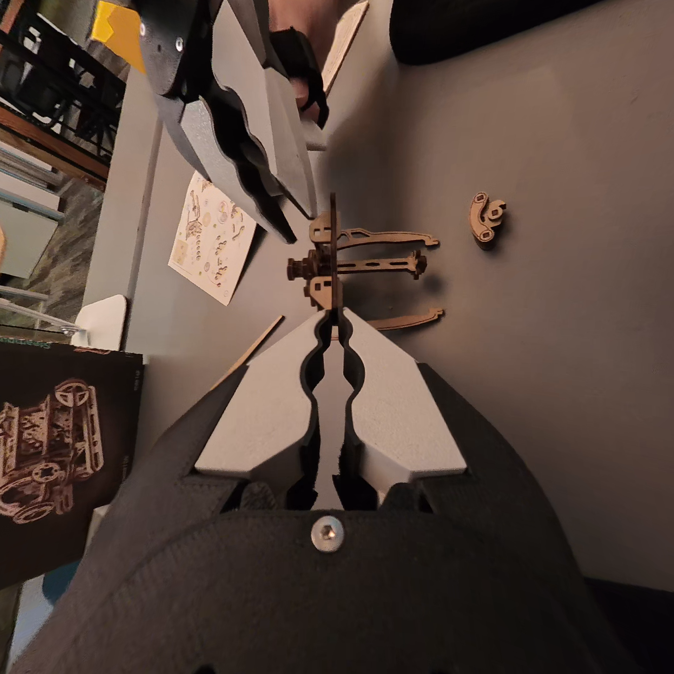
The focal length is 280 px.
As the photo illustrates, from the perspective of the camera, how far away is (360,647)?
1.52 inches

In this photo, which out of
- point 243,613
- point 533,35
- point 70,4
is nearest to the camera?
point 243,613

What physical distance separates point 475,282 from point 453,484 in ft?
0.446

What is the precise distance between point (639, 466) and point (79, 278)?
3434 mm

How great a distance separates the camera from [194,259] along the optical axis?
1.055 feet

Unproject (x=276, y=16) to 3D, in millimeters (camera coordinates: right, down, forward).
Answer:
(-35, -183, 161)

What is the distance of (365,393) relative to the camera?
0.084 m

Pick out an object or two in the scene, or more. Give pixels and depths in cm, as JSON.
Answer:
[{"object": "dark model box", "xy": [54, 456], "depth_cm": 25.9}, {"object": "wooden model assembly", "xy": [328, 262], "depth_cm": 15.7}, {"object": "instruction sheet", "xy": [211, 248], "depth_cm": 30.4}, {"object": "grey table", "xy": [547, 364], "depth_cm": 14.3}]

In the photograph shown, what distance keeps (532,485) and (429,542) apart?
2.9 centimetres

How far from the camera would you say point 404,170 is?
0.674ft

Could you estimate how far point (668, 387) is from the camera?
0.120m

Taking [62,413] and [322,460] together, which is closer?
[322,460]

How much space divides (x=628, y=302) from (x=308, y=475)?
0.668 ft

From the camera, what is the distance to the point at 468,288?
16.9 cm

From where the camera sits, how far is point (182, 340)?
30.9 centimetres

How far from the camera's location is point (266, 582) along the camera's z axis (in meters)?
0.045

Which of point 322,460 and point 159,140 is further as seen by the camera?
point 159,140

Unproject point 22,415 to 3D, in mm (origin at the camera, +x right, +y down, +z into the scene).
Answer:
(-273, 68, 245)
